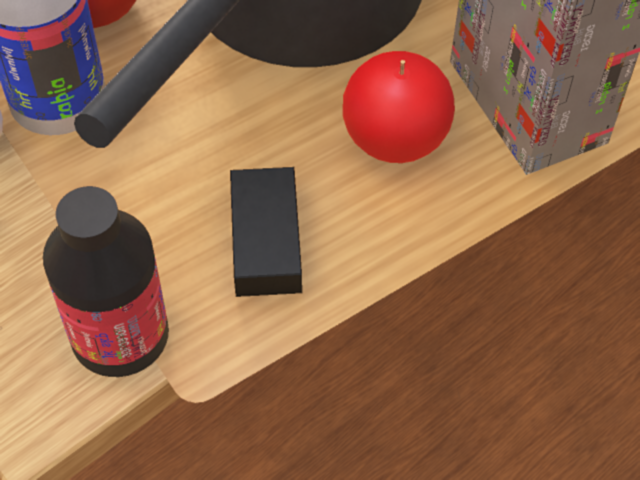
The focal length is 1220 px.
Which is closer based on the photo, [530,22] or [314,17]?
[530,22]

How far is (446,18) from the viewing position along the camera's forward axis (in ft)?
2.72

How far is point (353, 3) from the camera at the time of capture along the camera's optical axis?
2.493 ft

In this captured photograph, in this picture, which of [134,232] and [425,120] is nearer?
[134,232]

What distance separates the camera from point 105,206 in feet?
1.95

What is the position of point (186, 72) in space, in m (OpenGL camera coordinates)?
(-0.088, 0.110, -0.801)

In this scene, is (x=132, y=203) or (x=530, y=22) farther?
(x=132, y=203)

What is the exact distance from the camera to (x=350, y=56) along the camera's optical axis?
0.80 m

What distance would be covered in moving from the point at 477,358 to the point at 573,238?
0.678ft

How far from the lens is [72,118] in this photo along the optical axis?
76.4 centimetres

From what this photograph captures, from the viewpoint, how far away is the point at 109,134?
2.052ft

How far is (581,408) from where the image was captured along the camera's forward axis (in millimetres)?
1355

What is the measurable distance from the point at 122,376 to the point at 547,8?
308 mm

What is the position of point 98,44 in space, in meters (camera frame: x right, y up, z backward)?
(-0.148, 0.130, -0.814)

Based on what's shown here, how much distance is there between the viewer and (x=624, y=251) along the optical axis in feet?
4.81

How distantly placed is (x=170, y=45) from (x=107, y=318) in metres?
0.15

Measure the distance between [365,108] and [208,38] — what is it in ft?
0.50

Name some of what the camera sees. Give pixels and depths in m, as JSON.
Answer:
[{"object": "box", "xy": [265, 232], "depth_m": 0.707}]
